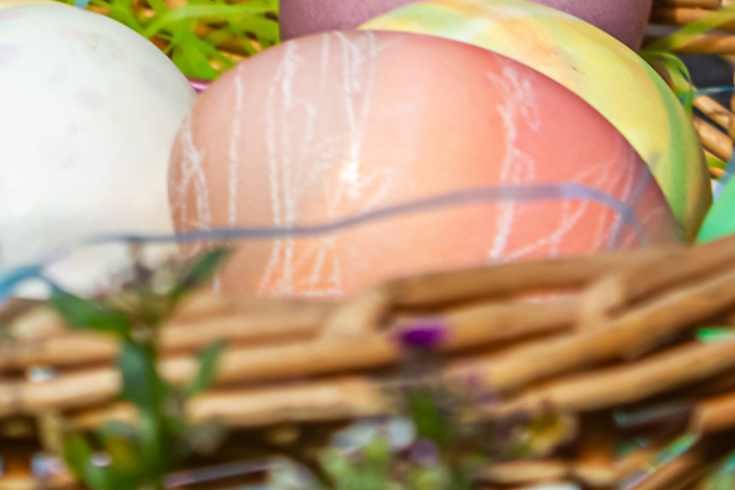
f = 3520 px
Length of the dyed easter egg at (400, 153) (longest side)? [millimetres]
53 mm
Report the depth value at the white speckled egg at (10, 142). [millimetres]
412 mm
